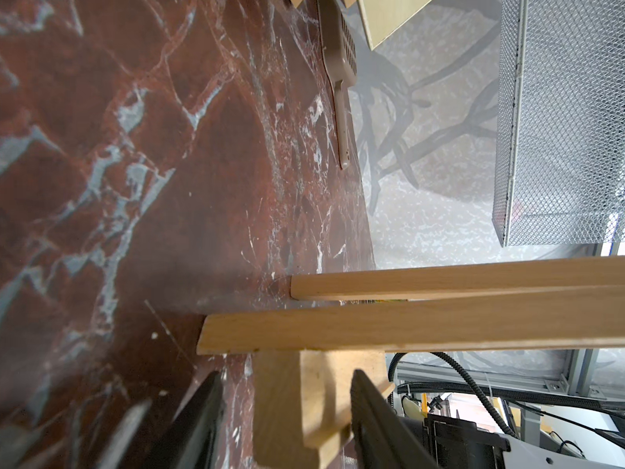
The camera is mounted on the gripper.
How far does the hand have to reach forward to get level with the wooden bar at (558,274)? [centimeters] 3.5 centimetres.
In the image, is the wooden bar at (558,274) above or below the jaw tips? Above.
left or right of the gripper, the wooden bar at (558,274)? Right.
